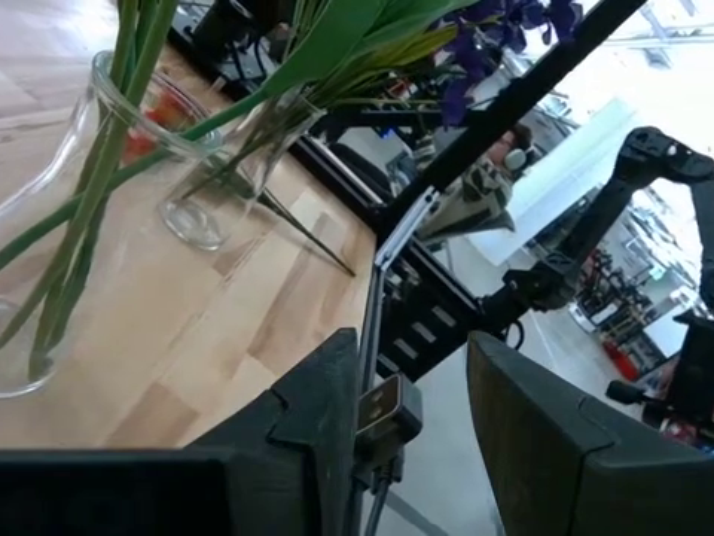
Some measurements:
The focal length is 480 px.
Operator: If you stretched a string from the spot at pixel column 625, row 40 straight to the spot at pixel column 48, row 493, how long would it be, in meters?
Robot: It's about 5.696 meters.
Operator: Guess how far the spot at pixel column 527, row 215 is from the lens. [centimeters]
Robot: Maybe 433.5 centimeters.
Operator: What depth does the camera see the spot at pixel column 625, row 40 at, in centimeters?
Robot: 456.7 centimeters, roughly.
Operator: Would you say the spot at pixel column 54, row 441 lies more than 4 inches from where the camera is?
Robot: Yes
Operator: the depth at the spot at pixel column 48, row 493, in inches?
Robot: 1.4 inches.
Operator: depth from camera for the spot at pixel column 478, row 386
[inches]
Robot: Approximately 3.9 inches.
